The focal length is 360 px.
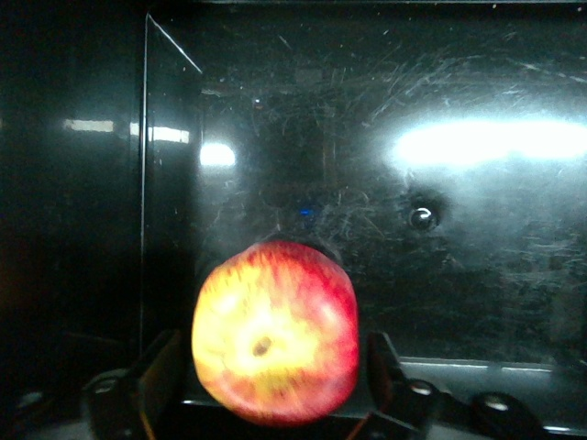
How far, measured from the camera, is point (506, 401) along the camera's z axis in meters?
0.180

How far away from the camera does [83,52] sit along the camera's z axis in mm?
147

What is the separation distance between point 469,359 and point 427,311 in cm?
3.3

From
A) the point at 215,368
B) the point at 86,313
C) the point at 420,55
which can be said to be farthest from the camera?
the point at 420,55

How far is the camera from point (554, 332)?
17.8cm

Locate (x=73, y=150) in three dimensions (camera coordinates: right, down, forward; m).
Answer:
(-0.092, -0.030, 0.145)

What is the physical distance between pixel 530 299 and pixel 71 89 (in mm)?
232

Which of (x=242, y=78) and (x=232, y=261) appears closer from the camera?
(x=232, y=261)

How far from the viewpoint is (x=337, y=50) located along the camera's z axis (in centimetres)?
18.0

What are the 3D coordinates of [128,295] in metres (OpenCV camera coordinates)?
(-0.087, 0.037, 0.184)

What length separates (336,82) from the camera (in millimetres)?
181

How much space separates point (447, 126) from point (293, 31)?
92 mm

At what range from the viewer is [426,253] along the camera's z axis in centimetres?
18.1

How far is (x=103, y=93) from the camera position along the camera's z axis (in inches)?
6.31

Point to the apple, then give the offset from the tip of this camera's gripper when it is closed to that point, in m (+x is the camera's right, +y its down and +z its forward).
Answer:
(275,331), offset (0.003, -0.026, -0.044)

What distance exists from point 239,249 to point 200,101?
8.1 centimetres

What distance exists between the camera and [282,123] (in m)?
0.184

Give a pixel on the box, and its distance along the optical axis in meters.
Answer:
[459, 229], 0.180 meters

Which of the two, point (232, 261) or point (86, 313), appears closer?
point (232, 261)
